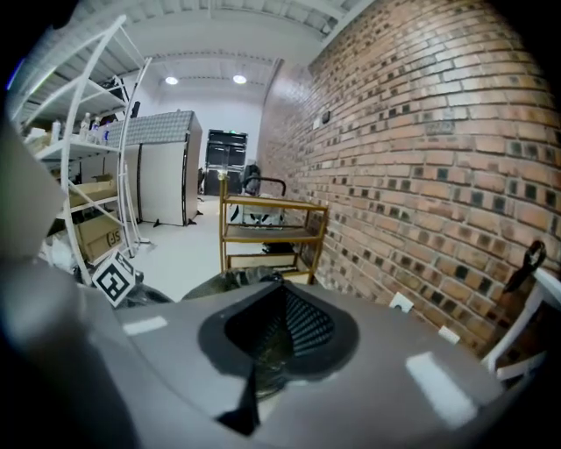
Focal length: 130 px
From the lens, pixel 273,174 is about 241.3 centimetres away.
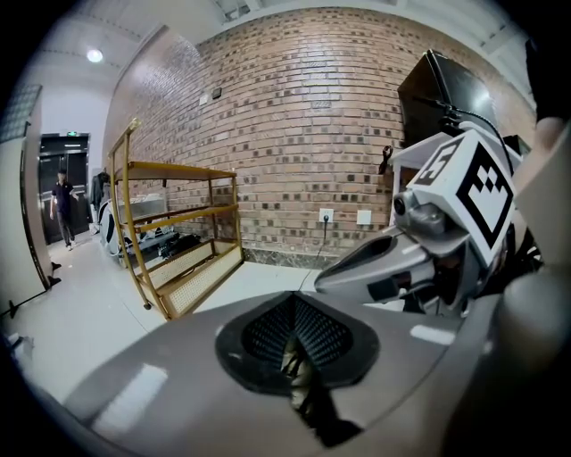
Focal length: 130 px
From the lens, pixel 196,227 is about 111.3 centimetres away.
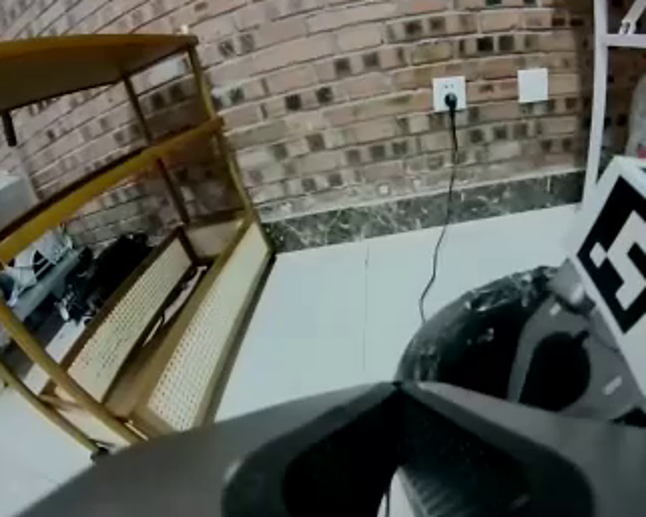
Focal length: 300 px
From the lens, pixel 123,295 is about 72.5 centimetres away.
